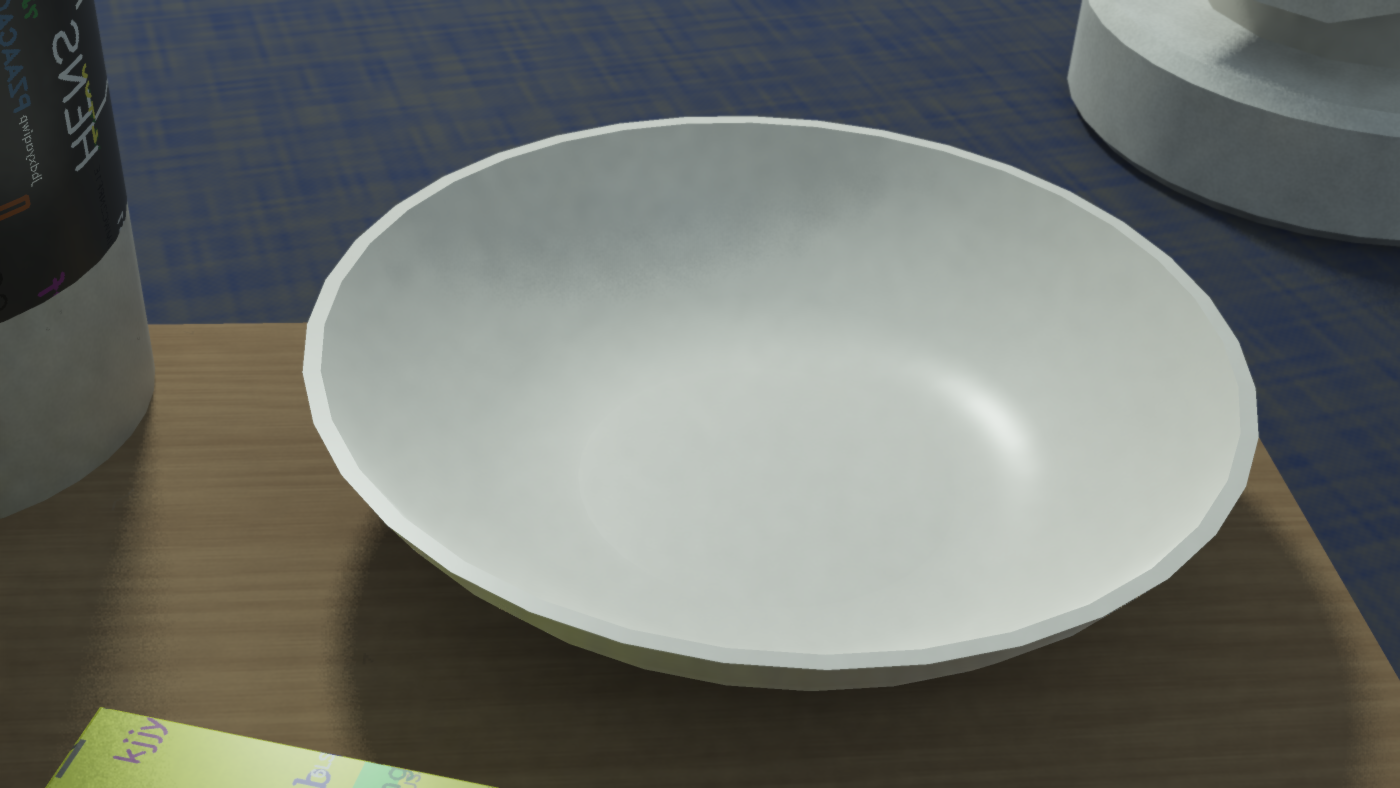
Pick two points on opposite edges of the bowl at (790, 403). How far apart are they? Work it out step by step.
Actual size ≈ 16.3 cm
Edge pixels: (303, 370), (1258, 436)
Size in the image = √((1258 − 303)² + (436 − 370)²) = 957 px
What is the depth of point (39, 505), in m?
0.320
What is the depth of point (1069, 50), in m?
0.504
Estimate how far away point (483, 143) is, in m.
0.441
